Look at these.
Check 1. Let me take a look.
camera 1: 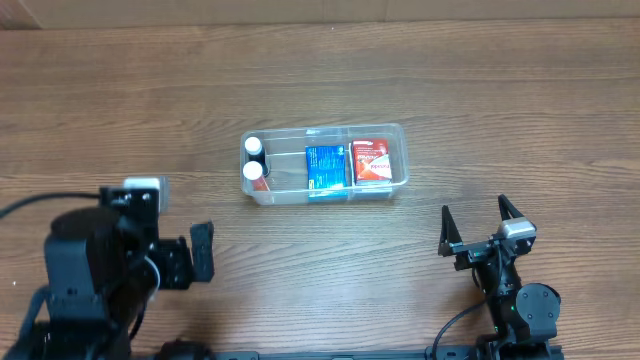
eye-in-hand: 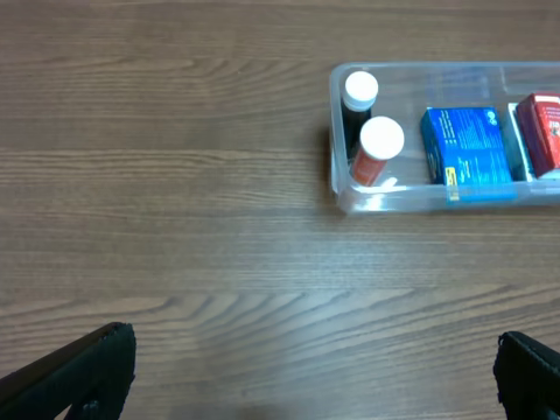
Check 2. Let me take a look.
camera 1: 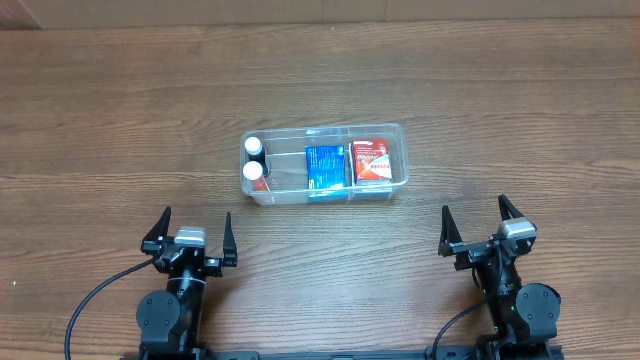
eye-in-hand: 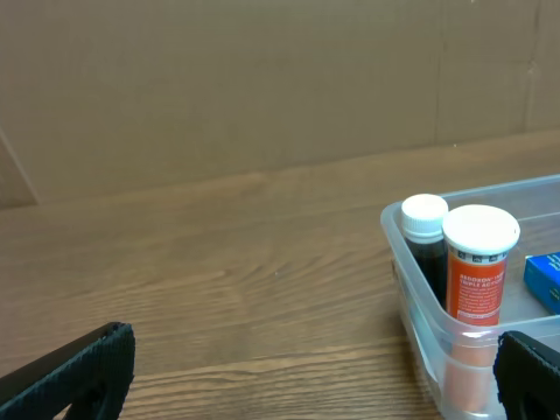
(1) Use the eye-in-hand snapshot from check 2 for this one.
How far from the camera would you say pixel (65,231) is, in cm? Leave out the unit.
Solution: 55.8
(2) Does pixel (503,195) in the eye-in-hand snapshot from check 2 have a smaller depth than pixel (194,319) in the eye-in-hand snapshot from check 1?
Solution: yes
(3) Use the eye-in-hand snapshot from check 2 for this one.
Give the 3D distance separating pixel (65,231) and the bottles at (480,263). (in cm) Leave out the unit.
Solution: 55.5
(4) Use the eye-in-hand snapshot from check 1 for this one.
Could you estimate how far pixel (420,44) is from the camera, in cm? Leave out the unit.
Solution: 48.1
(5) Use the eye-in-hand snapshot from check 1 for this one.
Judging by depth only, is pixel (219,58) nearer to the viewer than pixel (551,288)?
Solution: no
